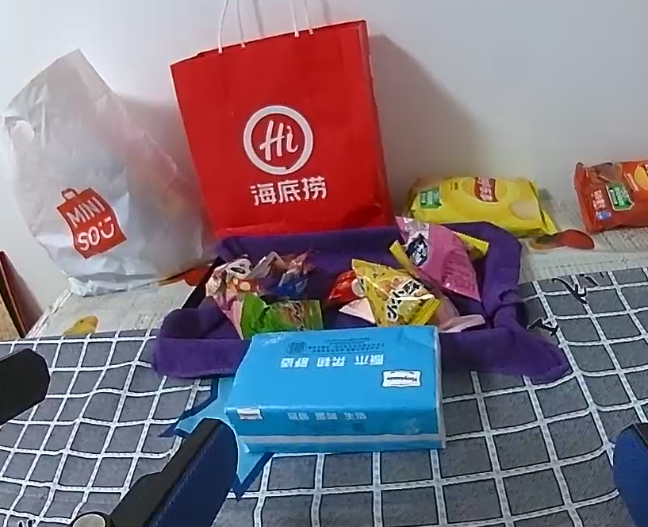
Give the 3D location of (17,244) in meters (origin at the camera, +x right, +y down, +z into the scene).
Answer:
(-0.632, -0.046, 0.856)

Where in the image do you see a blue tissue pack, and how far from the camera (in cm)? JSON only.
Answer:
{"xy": [341, 397], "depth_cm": 32.8}

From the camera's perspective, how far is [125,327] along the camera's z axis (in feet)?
1.87

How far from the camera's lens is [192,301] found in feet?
1.75

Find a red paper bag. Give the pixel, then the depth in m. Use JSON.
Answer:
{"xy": [281, 131], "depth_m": 0.557}

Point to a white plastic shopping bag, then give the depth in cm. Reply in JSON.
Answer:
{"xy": [91, 178], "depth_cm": 55.6}

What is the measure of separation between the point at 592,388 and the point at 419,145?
418 mm

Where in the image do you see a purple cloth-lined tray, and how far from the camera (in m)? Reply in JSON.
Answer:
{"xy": [194, 349], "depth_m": 0.446}

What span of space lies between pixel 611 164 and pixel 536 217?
166mm

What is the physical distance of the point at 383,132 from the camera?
65.0 centimetres

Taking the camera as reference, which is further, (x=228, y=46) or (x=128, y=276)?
(x=128, y=276)

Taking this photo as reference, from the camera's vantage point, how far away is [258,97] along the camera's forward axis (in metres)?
0.54

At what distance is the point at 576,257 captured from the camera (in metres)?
0.51

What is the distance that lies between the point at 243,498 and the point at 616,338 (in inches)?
13.68

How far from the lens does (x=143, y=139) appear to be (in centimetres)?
60.1

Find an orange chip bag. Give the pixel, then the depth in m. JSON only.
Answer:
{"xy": [642, 194], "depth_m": 0.537}

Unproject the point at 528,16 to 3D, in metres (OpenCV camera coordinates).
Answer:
(0.247, -0.326, 0.534)

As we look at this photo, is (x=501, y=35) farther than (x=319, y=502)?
Yes

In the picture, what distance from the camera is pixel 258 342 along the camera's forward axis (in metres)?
0.40

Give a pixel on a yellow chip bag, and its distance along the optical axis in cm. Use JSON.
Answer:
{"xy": [484, 202], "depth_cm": 58.1}

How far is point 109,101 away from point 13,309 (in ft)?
1.90

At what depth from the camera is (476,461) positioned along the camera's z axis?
1.043ft
